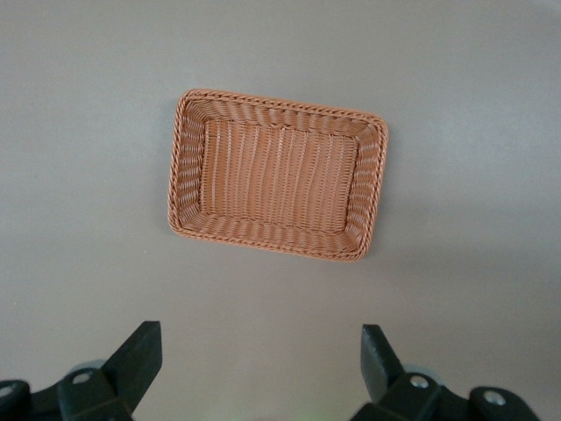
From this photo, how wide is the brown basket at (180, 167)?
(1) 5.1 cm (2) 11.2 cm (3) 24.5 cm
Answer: (3)
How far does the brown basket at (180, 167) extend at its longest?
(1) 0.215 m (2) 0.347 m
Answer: (2)
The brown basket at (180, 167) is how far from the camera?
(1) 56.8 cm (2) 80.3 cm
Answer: (1)
